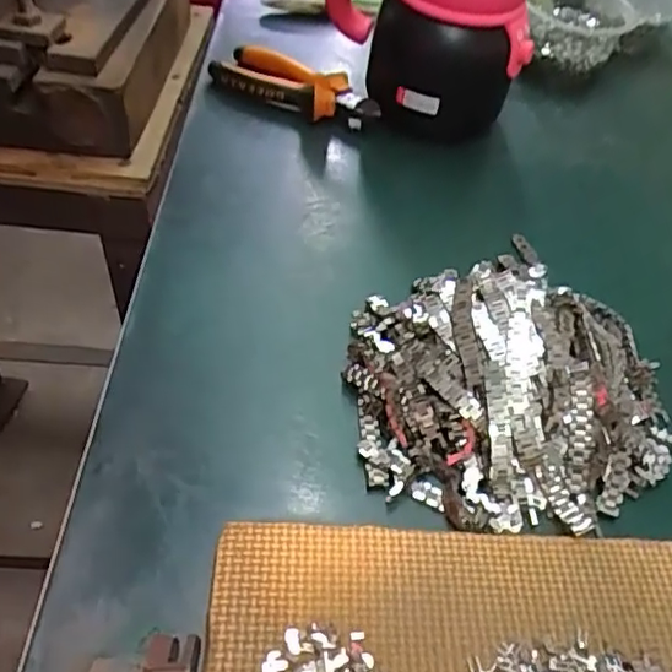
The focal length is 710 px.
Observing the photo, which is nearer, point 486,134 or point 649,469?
point 649,469

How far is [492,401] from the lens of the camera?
360 mm

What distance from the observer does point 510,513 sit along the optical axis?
354 millimetres

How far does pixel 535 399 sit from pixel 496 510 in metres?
0.061

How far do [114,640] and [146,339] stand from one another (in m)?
0.170

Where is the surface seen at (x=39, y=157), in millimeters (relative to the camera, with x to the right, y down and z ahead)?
(-214, -129, 512)

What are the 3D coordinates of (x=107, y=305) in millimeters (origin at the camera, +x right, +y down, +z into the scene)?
(-429, -56, 1326)

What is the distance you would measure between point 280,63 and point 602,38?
29.5cm

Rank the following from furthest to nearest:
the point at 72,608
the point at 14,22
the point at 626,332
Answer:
1. the point at 14,22
2. the point at 626,332
3. the point at 72,608

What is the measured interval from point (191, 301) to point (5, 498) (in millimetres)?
882

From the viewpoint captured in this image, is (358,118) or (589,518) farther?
(358,118)

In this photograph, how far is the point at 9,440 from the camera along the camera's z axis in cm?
117.3

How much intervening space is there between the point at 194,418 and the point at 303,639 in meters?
0.134

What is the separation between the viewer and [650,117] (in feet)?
2.196

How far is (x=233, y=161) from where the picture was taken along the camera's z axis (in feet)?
1.678

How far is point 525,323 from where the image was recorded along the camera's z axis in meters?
0.379

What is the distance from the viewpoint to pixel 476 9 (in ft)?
1.715

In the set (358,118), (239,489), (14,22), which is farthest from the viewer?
(358,118)

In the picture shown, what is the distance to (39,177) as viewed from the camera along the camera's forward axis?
51.4cm

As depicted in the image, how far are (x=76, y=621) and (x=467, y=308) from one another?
9.77 inches

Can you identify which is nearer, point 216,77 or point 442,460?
point 442,460

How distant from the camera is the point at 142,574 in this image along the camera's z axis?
32.0 cm

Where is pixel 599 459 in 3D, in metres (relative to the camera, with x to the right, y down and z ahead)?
(0.138, 0.065, 0.372)
